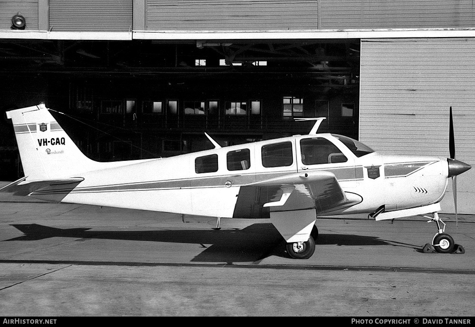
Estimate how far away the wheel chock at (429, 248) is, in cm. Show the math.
Endpoints: (422, 249), (435, 249)
Physical span ≈ 25.9 cm
Span in pixels = 435 − 422 = 13 px
Focal length ≈ 470 px
Distance from the camera = focal length × physical span / span in pixels = 470 × 25.9 / 13 = 936.4 cm
